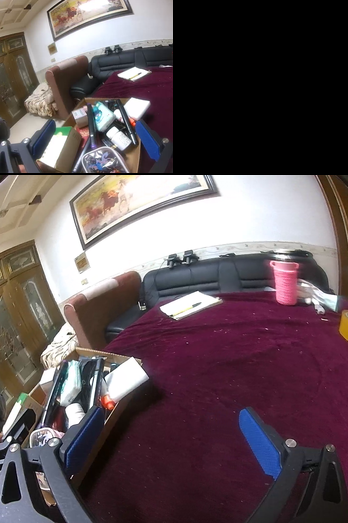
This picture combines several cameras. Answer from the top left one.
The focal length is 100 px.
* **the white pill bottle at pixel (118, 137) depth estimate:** 172 millimeters
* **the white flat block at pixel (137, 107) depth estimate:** 238 millimeters
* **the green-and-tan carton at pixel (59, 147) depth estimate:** 155 millimeters
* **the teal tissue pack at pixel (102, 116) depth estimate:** 226 millimeters
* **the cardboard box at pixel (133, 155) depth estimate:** 152 millimeters
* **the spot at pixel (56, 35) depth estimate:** 2063 millimeters
